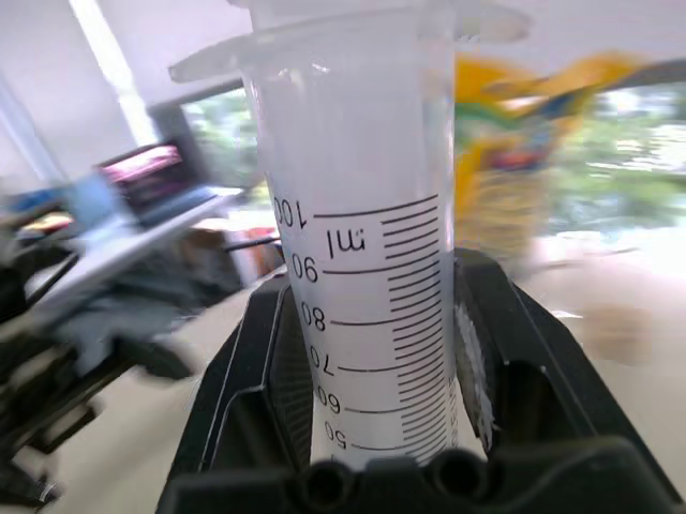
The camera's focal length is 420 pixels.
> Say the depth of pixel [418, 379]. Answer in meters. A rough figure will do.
about 0.08m
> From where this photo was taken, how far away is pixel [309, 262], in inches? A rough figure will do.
about 3in
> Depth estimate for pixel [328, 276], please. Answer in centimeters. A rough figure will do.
about 7cm
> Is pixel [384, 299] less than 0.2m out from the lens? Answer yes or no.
yes
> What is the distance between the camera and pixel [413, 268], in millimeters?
about 74mm
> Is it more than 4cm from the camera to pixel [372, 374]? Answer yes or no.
yes
